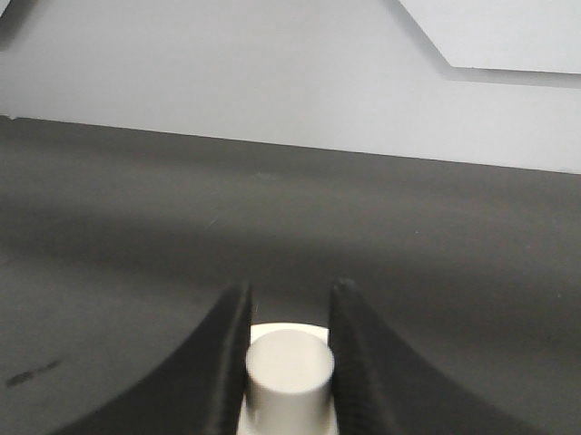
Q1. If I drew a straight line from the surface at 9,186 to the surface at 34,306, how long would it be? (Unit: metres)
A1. ~0.261 m

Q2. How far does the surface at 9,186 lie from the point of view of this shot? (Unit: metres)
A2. ~0.496 m

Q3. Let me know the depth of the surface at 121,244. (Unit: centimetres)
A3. ~37.9 cm

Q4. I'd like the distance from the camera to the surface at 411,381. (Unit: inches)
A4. ~2.8 in

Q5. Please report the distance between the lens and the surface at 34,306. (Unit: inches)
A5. ~11.6 in

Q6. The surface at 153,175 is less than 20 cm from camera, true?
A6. No

